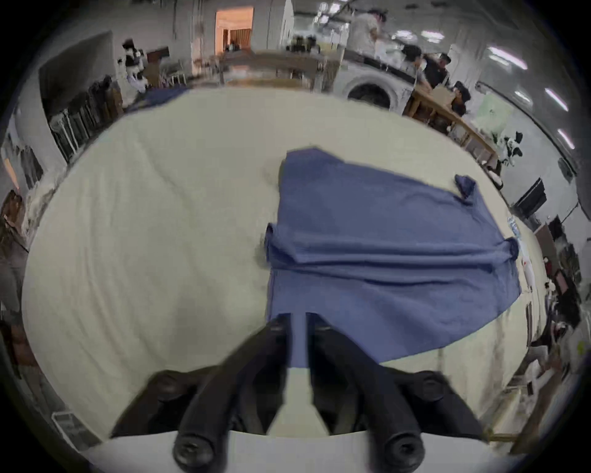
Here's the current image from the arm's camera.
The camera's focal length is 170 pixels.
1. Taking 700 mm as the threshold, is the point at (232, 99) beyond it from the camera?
no
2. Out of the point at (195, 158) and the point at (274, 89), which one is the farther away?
point at (274, 89)
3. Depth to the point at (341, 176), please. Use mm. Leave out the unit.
244
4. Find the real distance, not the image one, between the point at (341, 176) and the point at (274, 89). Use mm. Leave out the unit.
587
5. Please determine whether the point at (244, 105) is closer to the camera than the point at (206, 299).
no
